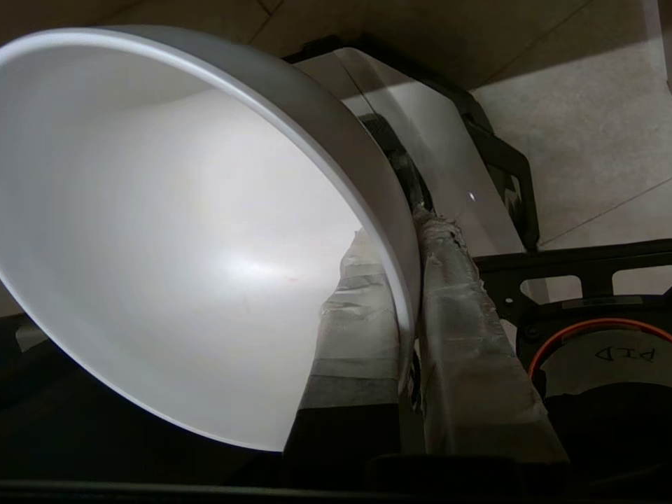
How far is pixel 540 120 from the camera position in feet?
2.44

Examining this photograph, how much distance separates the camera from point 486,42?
0.70 metres

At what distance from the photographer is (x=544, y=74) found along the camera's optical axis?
27.63 inches

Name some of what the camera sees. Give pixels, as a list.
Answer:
- dish (163, 231)

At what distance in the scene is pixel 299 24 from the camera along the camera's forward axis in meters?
0.73

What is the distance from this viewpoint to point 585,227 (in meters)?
0.83

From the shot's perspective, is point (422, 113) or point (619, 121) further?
point (619, 121)

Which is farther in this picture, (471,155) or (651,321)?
(471,155)

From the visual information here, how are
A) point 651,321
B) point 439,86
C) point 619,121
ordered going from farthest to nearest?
point 619,121 → point 439,86 → point 651,321

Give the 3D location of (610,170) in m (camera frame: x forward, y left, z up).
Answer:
(0.756, -0.485, 0.144)

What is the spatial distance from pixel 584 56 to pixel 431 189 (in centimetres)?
34.7

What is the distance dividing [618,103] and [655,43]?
0.10 metres

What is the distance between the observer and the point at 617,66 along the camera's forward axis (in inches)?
26.09

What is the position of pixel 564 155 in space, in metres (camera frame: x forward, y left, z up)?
(0.764, -0.403, 0.171)

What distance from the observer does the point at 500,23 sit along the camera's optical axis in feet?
2.23

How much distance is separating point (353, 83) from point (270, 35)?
0.27 meters

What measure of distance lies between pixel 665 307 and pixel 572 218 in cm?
65.4

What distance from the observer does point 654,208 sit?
2.586ft
